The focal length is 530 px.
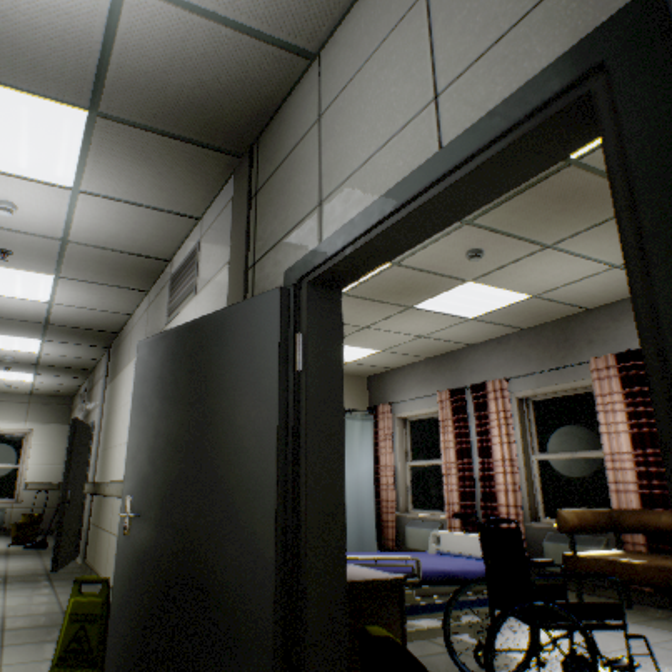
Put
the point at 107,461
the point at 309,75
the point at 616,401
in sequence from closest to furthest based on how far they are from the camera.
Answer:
1. the point at 309,75
2. the point at 616,401
3. the point at 107,461

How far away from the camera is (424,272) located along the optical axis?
18.5 ft

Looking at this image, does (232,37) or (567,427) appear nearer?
(232,37)

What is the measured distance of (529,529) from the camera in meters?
7.29

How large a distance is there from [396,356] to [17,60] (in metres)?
7.31

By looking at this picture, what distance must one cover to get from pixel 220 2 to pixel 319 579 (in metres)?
2.60

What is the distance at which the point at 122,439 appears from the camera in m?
6.28

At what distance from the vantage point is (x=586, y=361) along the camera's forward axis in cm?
688

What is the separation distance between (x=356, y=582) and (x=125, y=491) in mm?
1472

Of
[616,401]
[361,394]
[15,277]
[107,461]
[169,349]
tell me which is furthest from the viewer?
[361,394]

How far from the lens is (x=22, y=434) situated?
42.0 ft

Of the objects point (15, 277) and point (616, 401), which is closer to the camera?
point (15, 277)

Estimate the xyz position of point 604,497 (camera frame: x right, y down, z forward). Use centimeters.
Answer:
(312, 188, 662)

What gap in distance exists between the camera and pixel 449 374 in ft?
29.3

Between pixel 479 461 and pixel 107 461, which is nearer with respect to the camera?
pixel 107 461

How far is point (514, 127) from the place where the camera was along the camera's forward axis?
4.94 feet

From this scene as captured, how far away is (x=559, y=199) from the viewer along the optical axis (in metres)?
4.26

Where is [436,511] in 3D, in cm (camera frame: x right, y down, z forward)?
(159, 283, 895)

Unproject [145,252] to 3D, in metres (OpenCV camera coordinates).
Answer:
(-1.85, -0.81, 5.01)

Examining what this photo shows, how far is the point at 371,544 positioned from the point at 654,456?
3.16 meters

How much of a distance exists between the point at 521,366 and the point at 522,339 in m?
0.38

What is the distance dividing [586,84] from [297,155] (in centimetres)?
173

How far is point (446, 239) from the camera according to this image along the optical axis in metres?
4.89
